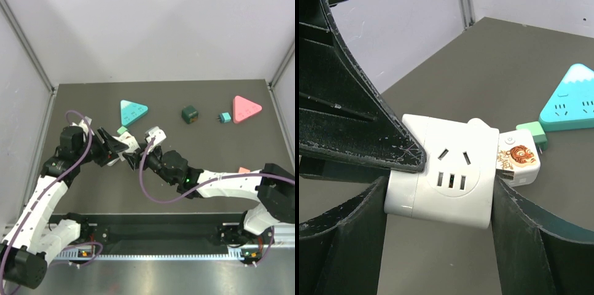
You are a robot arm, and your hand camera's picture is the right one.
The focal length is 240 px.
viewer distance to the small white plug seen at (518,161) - 0.289 meters
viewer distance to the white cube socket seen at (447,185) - 0.130 meters
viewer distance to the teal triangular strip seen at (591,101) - 0.390 meters
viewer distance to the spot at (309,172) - 0.172 meters
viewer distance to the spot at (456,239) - 0.336 meters
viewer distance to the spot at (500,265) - 0.120 meters
